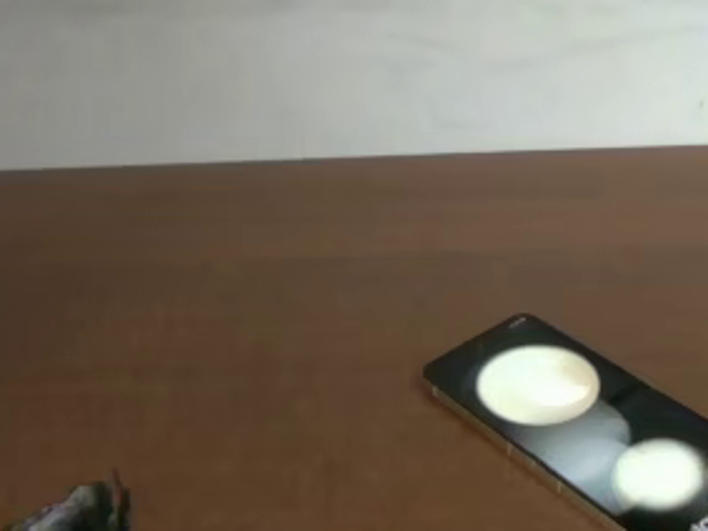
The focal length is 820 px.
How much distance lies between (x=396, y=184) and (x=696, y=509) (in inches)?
13.65

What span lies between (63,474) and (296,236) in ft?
0.69

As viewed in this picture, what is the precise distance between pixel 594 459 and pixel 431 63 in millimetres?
351

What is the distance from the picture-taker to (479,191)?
1.833 feet

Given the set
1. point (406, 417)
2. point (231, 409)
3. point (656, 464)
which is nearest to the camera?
point (656, 464)

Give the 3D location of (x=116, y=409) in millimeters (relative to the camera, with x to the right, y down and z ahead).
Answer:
(-108, 67, 411)

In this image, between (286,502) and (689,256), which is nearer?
(286,502)

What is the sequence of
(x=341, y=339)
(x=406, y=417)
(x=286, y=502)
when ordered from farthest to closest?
(x=341, y=339) → (x=406, y=417) → (x=286, y=502)

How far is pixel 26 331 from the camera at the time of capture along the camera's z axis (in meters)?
0.48

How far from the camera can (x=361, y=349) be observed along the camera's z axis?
1.384 feet

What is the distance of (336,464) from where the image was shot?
0.35 m

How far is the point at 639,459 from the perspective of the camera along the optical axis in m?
0.32

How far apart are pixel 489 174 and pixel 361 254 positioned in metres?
0.13

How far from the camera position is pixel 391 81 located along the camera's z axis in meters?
0.60

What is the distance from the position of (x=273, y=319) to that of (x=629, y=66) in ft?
1.03

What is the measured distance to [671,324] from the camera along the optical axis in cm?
39.9

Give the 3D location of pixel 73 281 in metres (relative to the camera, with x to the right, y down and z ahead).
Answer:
(-0.161, 0.010, 0.525)

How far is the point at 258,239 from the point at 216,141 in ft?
0.46

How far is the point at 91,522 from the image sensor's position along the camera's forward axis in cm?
9.6

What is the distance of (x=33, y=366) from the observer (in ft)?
1.49

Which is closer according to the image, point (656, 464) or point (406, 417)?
point (656, 464)

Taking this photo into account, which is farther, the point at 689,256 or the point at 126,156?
the point at 126,156

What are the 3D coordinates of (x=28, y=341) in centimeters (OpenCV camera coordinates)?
(-16.8, 4.0, 47.4)
